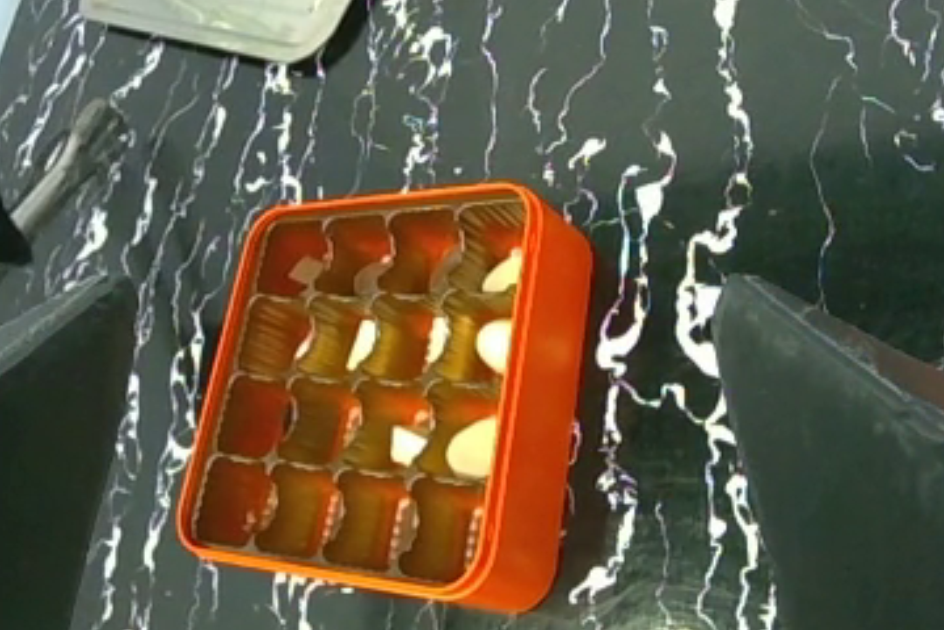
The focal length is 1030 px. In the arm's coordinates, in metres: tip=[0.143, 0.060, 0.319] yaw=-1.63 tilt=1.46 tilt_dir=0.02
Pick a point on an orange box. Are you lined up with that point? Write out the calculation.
Orange box: at (360, 308)
Spot straight below the gripper: (927, 601)
Offset right in the image ≈ -0.234 m
Offset up in the image ≈ 0.161 m
Image right, in the arm's axes = (cos(yaw), sin(yaw)) = (cos(-1.63), sin(-1.63)) = (-0.059, -0.998)
Image up, in the arm's axes = (-sin(yaw), cos(yaw)) = (0.998, -0.059)
Move = offset right × image right + offset up × image up = -0.234 × (-0.059, -0.998) + 0.161 × (0.998, -0.059) = (0.174, 0.224) m
New position = tip + move = (0.143, 0.060) + (0.174, 0.224) = (0.317, 0.284) m
Length of the move = √(0.174² + 0.224²) = 0.284 m
Lined up (within 0.02 m)? 0.284 ≥ 0.02, so no
